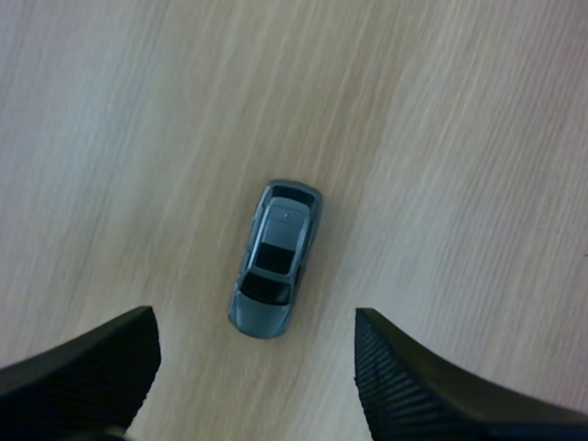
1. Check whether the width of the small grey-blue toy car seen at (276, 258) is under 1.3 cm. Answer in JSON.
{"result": false}
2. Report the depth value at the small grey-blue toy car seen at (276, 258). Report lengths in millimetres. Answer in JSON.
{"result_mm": 140}
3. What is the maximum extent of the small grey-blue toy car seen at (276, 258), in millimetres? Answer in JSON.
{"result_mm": 67}
